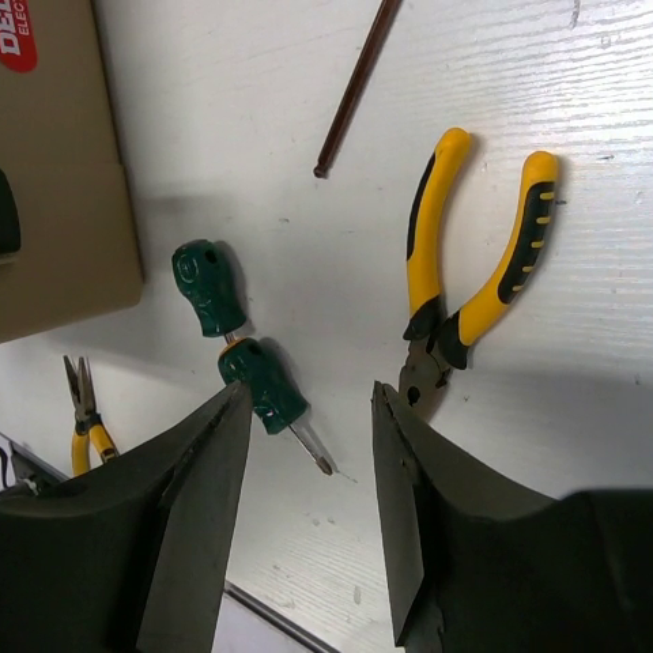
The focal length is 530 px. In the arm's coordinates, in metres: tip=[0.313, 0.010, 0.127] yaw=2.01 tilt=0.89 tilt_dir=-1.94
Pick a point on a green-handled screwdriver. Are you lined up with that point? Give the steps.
Green-handled screwdriver: at (202, 268)
Spot straight below the gripper: (479, 321)
Gap right in the image ≈ -0.174 m
Gap up in the image ≈ 0.003 m
Image right, in the arm's axes = (cos(yaw), sin(yaw)) = (cos(2.01), sin(2.01)) = (-0.425, 0.905)
Image up, in the arm's axes = (-sin(yaw), cos(yaw)) = (-0.905, -0.425)
Move = gap right · image right + gap up · image up = -0.174 · (-0.425, 0.905) + 0.003 · (-0.905, -0.425) = (0.071, -0.159) m
Goal = tip + move = (0.313, 0.010) + (0.071, -0.159) = (0.384, -0.149) m
Length of the move = √(0.071² + (-0.159)²) = 0.174 m
Lined up (within 0.02 m)? 0.174 ≥ 0.02, so no
